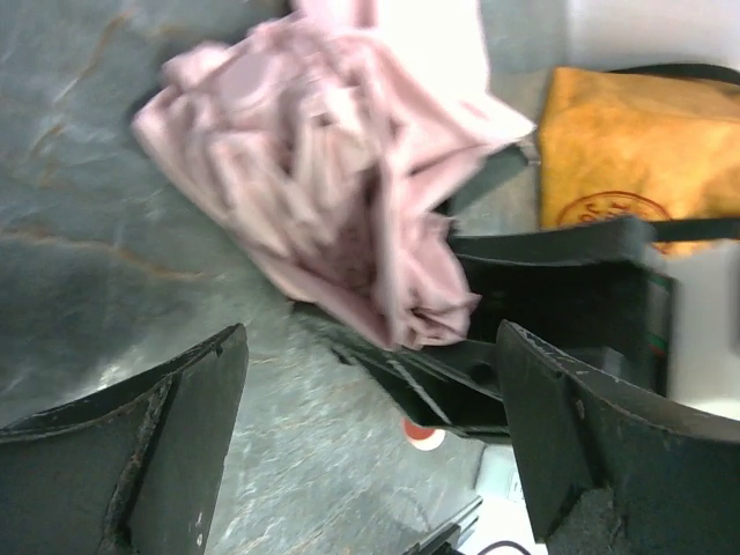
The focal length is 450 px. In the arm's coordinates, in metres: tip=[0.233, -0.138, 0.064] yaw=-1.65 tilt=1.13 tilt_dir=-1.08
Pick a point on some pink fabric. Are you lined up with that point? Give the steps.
Pink fabric: pixel (319, 133)
Spot straight below the gripper: (352, 333)
Offset right in the image: about -0.008 m
Offset up in the image: about 0.065 m
Image right, in the arm's axes = (cos(yaw), sin(yaw)) = (cos(-1.65), sin(-1.65)) = (-0.079, -0.997)
Image up, in the arm's axes = (-sin(yaw), cos(yaw)) = (0.997, -0.079)
Move = offset right * image right + offset up * image up = -0.008 * (-0.079, -0.997) + 0.065 * (0.997, -0.079) = (0.065, 0.003) m
New position = tip + move = (0.233, -0.138) + (0.065, 0.003) = (0.298, -0.135) m
Length of the move = sqrt(0.065^2 + 0.003^2) = 0.065 m
Lined up (within 0.02 m)? 0.065 >= 0.02, so no
